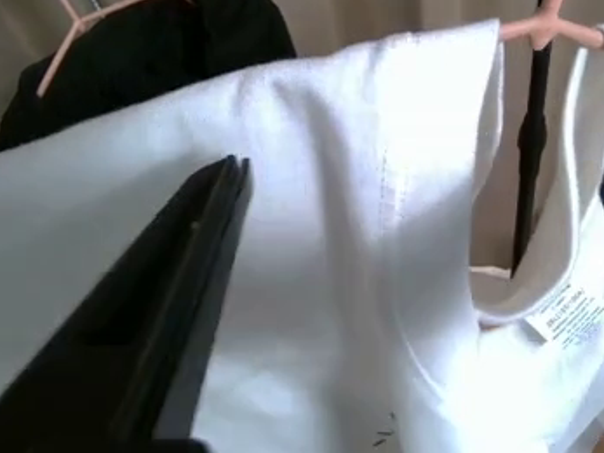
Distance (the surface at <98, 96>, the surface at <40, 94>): 4.8 cm
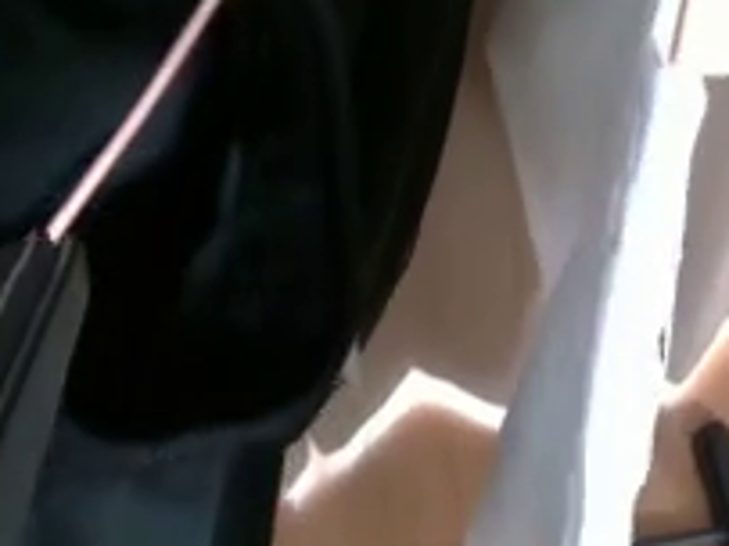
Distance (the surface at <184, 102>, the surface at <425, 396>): 99.7 cm
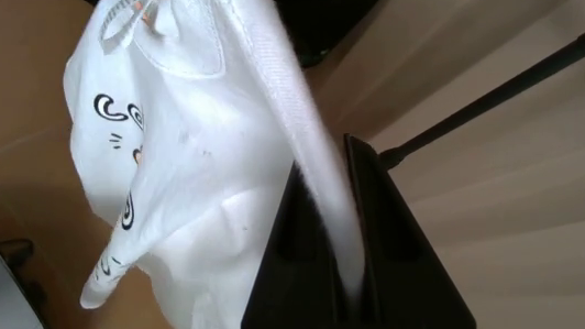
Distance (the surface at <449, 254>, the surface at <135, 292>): 94.3 cm
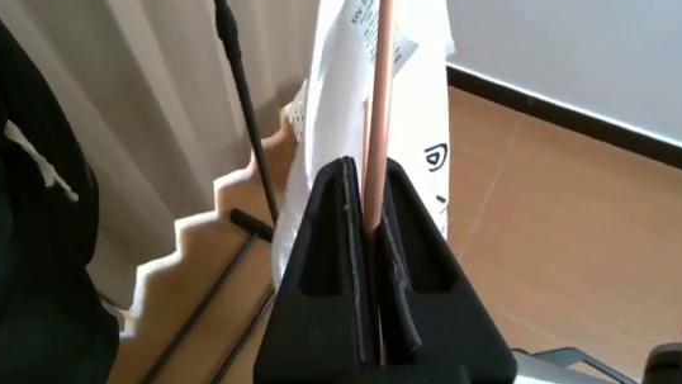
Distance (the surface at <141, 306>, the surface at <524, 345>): 109.8 cm
